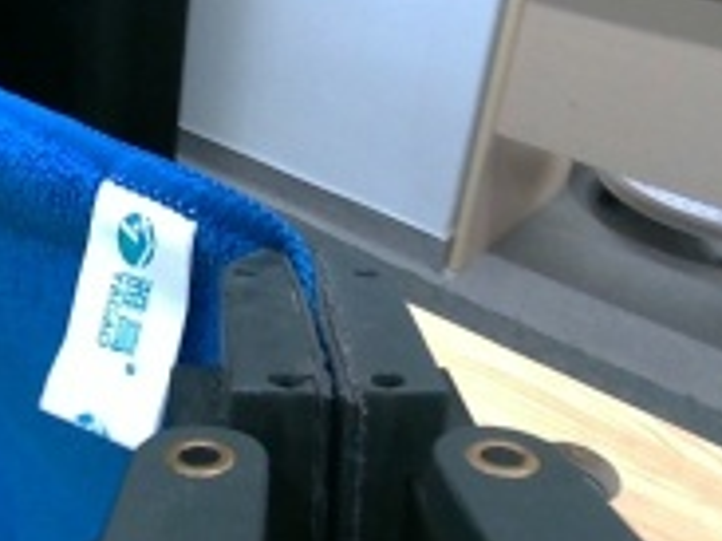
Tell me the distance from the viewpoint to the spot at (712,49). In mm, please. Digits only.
1463
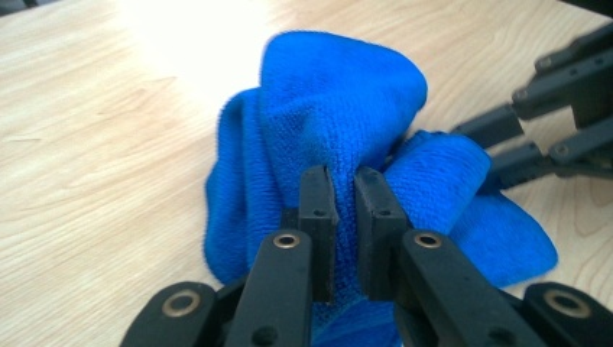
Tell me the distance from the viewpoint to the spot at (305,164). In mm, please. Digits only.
117
